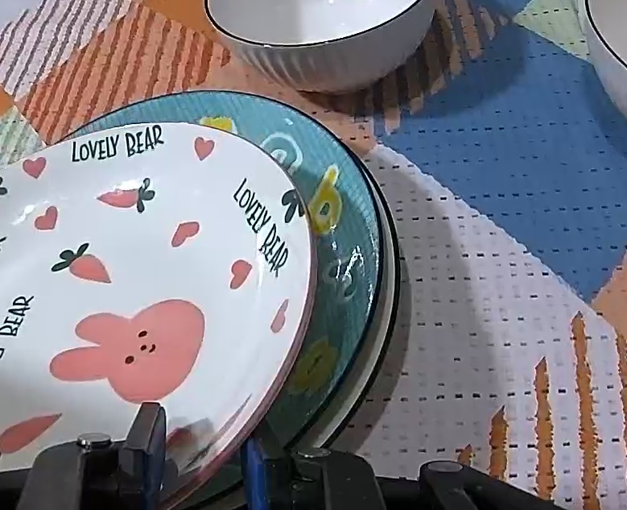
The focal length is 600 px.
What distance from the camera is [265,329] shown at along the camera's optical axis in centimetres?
16.6

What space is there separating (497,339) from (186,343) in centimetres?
12.2

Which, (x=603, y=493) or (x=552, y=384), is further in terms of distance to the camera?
(x=552, y=384)

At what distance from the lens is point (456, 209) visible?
0.265 metres

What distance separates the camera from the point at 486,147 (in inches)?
10.99

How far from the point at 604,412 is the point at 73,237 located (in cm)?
21.9

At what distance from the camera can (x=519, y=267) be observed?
0.799ft

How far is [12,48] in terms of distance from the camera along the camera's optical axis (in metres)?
0.431

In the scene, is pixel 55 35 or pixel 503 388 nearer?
pixel 503 388

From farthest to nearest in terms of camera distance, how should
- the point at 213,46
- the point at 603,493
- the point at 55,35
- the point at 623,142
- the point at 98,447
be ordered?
the point at 55,35 > the point at 213,46 > the point at 623,142 > the point at 603,493 > the point at 98,447

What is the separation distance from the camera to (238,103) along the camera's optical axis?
0.871 ft

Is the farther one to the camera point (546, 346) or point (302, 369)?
point (546, 346)

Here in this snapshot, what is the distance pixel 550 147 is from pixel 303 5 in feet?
0.531

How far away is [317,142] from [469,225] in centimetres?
7.7

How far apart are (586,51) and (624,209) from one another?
107 millimetres

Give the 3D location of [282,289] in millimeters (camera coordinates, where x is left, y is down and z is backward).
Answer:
(9, 10, -169)

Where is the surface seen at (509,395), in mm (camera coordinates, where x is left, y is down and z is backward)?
(-76, 52, -216)

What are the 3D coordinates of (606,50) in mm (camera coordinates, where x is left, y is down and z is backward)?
(-127, -86, -222)

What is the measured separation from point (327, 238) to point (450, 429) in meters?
0.084

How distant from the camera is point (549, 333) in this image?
0.739 feet

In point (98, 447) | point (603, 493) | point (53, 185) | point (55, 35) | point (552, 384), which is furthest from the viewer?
point (55, 35)

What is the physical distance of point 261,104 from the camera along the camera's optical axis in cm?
25.8

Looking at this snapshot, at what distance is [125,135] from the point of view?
232 millimetres
